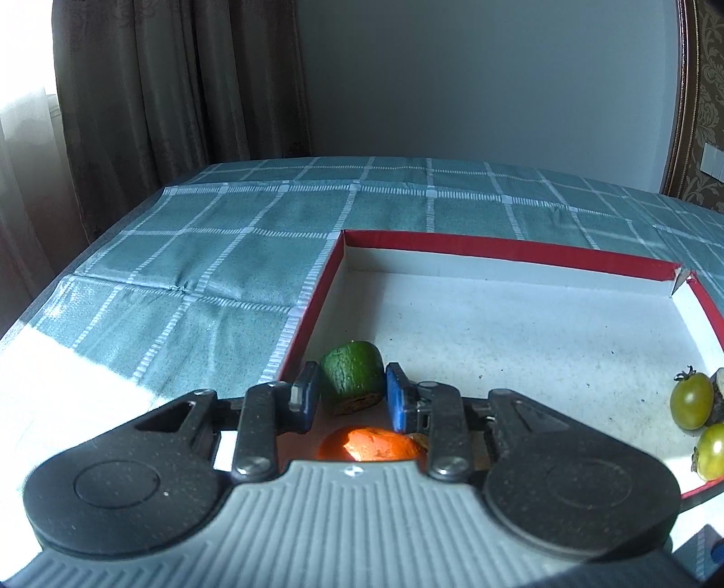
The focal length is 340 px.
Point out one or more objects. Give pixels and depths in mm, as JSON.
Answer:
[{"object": "orange", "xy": [371, 446], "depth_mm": 108}]

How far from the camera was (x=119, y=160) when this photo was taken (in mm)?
610

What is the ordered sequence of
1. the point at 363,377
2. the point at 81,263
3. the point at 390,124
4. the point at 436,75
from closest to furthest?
the point at 363,377 < the point at 81,263 < the point at 436,75 < the point at 390,124

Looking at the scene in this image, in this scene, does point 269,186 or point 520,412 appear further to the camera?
point 269,186

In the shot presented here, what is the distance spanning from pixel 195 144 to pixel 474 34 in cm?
83.5

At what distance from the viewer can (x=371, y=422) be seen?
0.157 meters

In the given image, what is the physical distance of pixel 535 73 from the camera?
0.728 metres

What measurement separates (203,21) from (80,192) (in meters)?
0.519

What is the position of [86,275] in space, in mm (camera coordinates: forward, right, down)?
(282, -290, -13)

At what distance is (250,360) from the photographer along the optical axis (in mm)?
196

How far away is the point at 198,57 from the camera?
648 mm

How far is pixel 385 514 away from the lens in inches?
1.96

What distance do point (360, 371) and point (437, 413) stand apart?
0.230ft

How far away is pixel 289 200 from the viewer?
0.376 metres

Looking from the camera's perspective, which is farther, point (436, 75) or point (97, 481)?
point (436, 75)

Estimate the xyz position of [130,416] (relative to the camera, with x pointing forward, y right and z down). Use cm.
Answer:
(15.8, -13.3, 7.7)

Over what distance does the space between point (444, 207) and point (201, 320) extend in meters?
0.264

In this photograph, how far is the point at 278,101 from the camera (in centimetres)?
98.9
